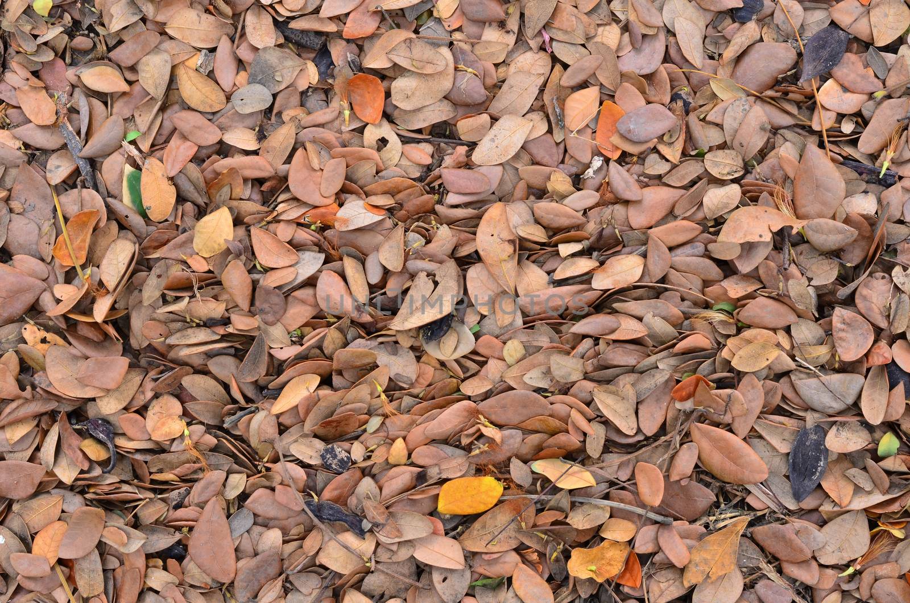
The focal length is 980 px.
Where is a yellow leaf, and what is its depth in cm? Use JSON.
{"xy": [468, 495], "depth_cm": 48.5}
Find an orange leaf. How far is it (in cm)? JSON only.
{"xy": [714, 554], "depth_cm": 48.0}
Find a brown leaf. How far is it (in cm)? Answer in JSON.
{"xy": [727, 455], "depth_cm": 48.2}
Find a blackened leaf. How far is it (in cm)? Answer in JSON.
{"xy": [807, 461], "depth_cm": 48.5}
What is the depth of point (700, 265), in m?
0.506
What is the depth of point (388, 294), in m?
0.512
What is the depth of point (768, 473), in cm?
48.2
